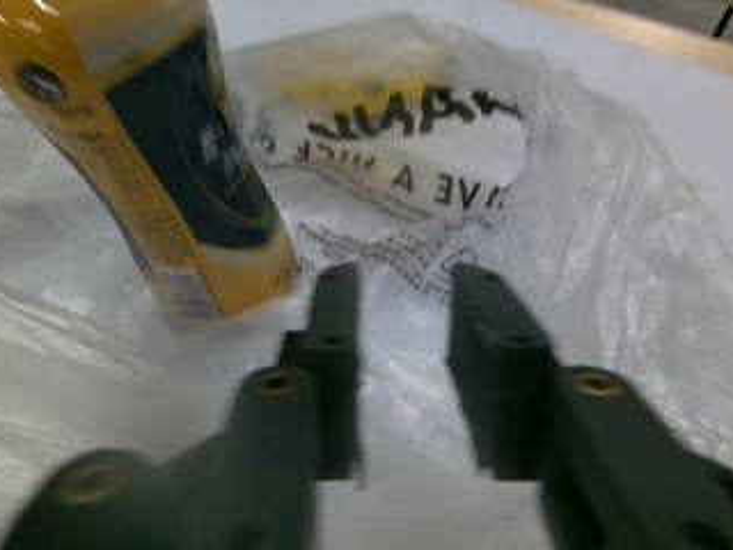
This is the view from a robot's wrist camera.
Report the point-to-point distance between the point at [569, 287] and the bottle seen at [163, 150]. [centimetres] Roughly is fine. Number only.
15

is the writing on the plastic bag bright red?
No, it's black

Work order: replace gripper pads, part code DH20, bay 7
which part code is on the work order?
DH20

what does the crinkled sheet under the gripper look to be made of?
It looks like thin, translucent plastic.

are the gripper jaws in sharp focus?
No, they're blurry

